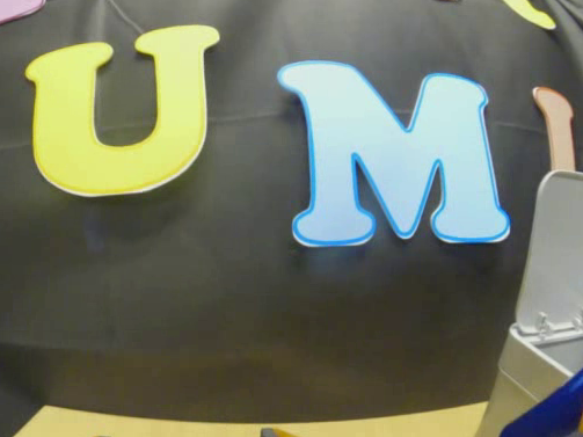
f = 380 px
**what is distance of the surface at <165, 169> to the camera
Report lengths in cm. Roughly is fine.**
I'd estimate 52 cm.

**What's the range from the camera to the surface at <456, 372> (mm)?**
About 601 mm.

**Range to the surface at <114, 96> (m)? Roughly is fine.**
Close to 0.52 m.

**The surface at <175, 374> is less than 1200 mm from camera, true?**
Yes

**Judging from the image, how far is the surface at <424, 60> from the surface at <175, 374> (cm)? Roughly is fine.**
Around 75 cm, point to point.

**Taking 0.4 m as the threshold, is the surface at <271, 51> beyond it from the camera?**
Yes

